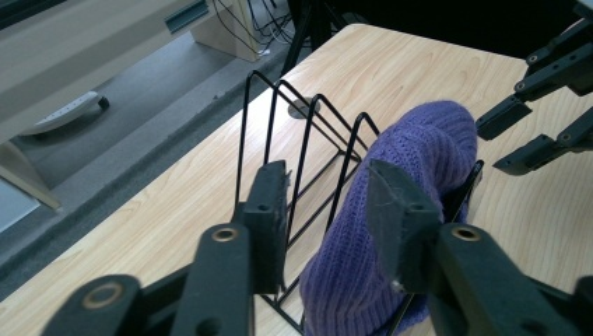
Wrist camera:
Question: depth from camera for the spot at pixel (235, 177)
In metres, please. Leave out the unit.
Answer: 0.389

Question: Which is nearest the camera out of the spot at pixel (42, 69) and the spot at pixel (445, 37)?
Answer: spot at pixel (42, 69)

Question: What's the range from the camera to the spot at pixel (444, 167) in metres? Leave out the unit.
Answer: 0.164

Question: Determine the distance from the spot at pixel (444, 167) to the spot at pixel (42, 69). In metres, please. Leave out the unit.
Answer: 1.280

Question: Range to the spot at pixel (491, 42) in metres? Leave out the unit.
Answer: 1.120

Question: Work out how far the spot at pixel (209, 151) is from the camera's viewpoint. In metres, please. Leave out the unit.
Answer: 0.426

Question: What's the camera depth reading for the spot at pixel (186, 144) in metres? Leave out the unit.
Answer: 1.314

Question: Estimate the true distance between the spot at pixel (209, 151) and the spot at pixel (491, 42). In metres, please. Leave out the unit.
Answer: 1.182

